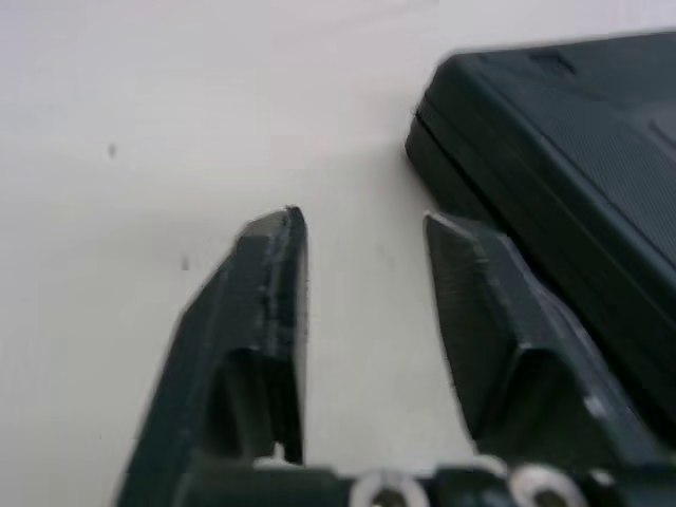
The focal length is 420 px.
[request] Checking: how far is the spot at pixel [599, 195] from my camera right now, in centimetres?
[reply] 13.4 centimetres
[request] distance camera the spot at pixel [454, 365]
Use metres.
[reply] 0.079 metres
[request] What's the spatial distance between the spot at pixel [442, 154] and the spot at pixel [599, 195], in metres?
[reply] 0.076 metres
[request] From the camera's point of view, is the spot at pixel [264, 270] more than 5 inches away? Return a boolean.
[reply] False
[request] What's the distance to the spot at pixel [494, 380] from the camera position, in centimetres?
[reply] 6.3 centimetres
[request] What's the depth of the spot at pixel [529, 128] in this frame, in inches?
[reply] 6.0 inches
